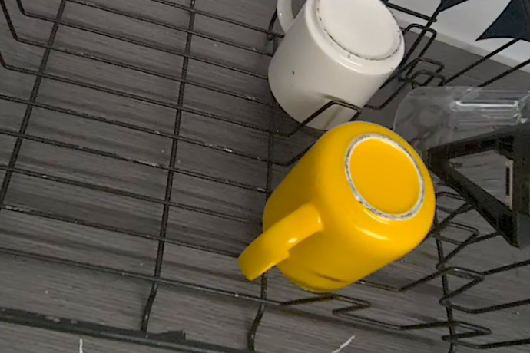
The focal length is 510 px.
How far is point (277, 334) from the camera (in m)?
0.356
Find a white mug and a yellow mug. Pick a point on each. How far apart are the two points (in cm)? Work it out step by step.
White mug: at (334, 64), depth ~ 36.9 cm
Yellow mug: at (358, 207), depth ~ 28.3 cm
Difference in the image plane ~ 8.2 cm
Depth difference = 36.9 - 28.3 = 8.6 cm
Distance = sqrt(difference in the image plane**2 + depth difference**2) = sqrt(8.2**2 + 8.6**2) = 11.9 cm
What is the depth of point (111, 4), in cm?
47.2
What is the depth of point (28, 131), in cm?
37.8
